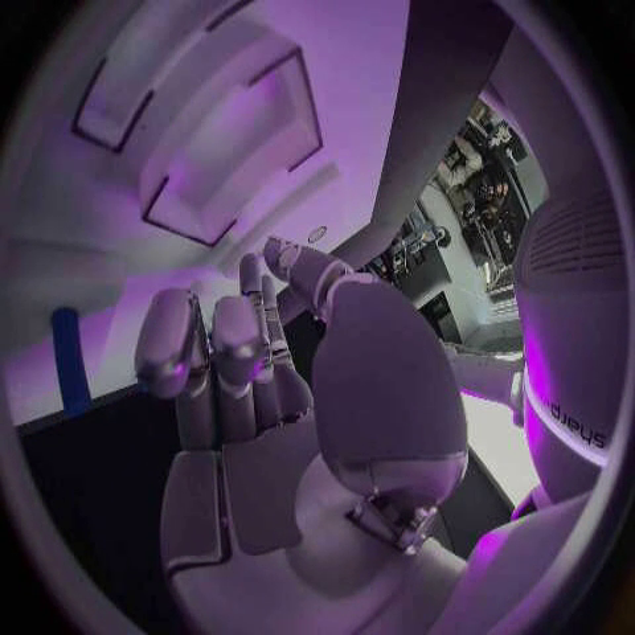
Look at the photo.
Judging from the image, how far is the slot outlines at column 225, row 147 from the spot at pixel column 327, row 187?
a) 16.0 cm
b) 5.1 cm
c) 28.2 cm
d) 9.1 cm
d)
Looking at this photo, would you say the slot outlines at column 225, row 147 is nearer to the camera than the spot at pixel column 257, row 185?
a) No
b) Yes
b)
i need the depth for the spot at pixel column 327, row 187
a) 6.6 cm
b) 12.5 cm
b)
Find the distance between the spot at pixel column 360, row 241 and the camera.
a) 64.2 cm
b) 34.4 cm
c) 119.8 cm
b)
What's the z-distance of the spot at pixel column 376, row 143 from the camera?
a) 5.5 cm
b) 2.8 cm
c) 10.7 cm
c)
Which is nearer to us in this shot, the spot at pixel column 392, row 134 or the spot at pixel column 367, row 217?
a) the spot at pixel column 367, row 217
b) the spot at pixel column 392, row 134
b)
